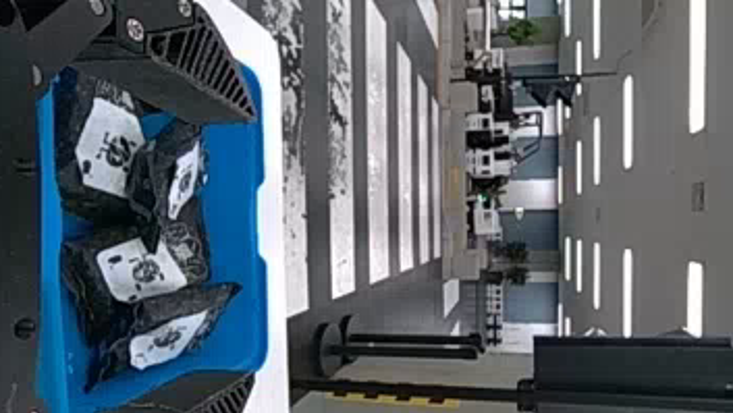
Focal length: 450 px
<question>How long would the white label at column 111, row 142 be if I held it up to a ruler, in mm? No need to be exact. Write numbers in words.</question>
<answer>sixty-four millimetres</answer>
